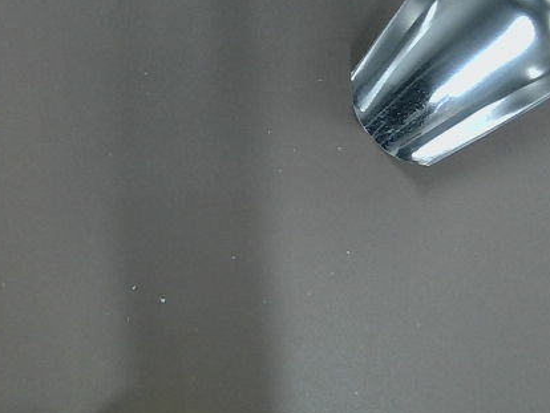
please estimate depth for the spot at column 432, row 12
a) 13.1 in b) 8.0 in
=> a)
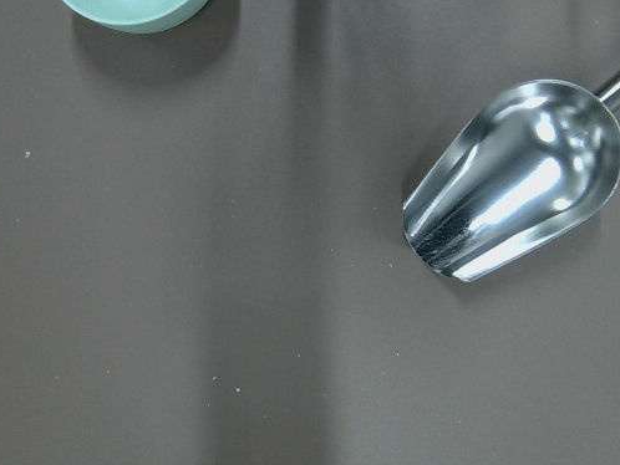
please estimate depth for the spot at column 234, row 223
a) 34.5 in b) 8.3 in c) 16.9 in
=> c)
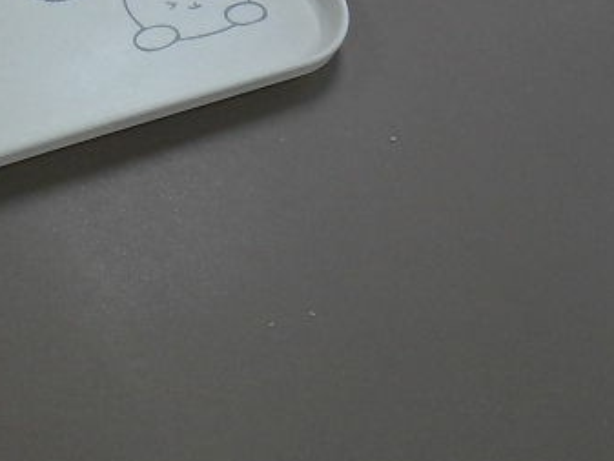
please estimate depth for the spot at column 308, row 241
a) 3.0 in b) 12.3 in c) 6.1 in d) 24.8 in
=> b)
